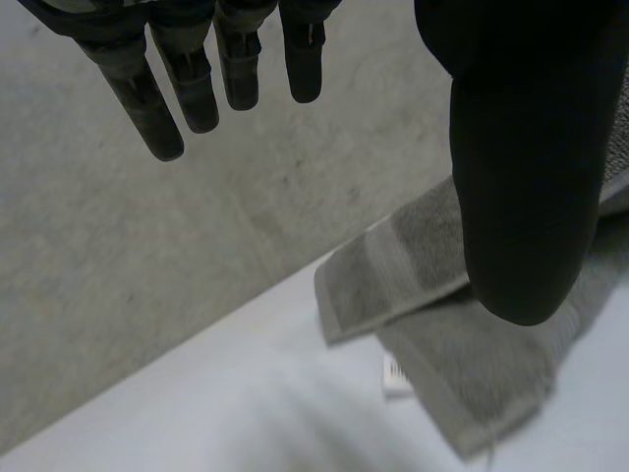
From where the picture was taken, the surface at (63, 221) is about 21.2 inches away.
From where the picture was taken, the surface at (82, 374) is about 21.5 inches away.
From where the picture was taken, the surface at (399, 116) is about 30.7 inches away.
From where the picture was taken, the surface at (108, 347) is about 22.1 inches away.
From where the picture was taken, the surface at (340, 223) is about 28.4 inches away.
